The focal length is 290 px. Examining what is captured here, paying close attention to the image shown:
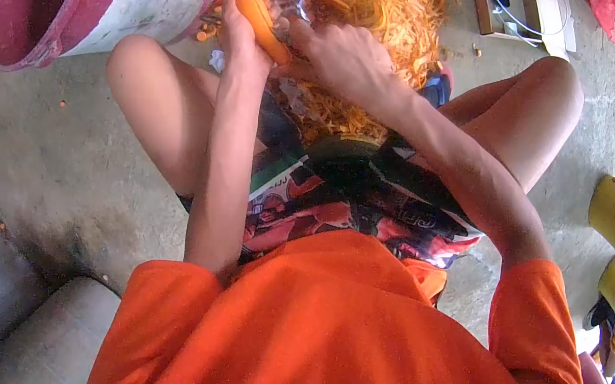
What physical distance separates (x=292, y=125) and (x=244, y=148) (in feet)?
1.396

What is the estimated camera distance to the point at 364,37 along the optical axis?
0.971ft

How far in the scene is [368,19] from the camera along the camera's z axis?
530 mm

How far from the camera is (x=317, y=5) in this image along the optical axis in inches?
22.99

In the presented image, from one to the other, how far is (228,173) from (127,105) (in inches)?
6.85

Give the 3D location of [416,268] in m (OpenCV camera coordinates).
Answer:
(0.153, 0.108, 0.373)

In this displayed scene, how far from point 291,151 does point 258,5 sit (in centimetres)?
49.4

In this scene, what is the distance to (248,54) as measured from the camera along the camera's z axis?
305 millimetres

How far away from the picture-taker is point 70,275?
1077 millimetres

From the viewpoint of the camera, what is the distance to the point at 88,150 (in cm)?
85.3

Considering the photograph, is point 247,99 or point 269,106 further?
point 269,106

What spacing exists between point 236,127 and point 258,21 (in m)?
0.136

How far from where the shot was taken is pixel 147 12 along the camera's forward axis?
41.4 cm

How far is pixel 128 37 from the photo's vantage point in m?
0.297

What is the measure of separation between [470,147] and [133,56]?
0.432m

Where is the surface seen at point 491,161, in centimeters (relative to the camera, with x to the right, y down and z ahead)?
(21.3, -3.1, 27.9)

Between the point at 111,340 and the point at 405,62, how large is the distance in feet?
2.464

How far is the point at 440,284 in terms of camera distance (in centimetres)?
40.6

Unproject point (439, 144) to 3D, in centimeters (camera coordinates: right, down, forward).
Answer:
(14.8, -5.1, 29.4)

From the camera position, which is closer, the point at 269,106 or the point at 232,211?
the point at 232,211
